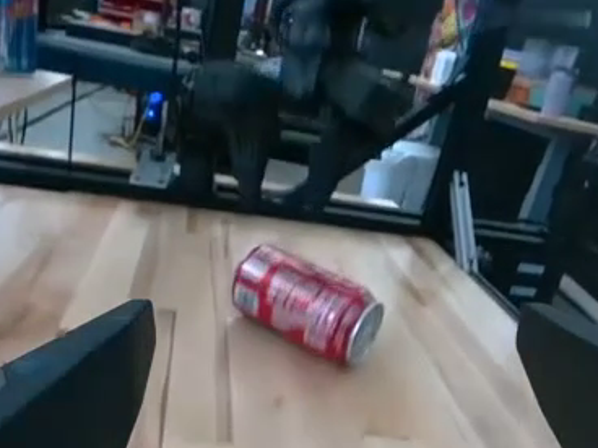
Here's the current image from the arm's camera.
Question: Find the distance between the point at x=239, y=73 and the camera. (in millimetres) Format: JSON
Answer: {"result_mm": 365}

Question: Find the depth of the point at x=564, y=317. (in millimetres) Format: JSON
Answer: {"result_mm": 98}

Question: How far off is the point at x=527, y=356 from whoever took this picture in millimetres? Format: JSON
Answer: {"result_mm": 105}

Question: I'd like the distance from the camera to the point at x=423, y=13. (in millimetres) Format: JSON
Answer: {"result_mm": 371}

